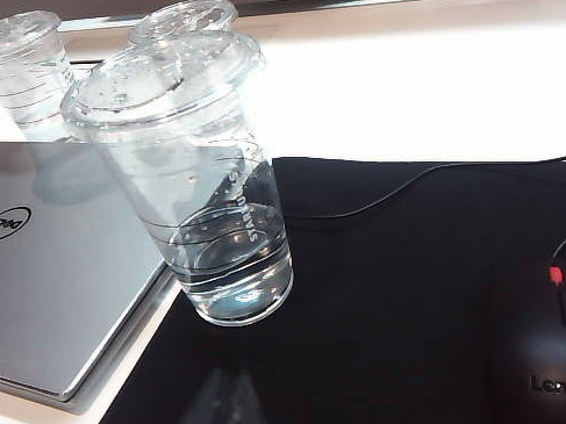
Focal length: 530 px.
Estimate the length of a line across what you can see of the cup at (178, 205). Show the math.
Real size: about 14.2 cm
Endpoints: (156, 41), (192, 302)
Size in pixels = sqrt((192 - 156)^2 + (302 - 41)^2) = 263 px
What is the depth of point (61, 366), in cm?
29.0
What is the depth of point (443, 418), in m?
0.24
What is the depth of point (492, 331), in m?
0.24
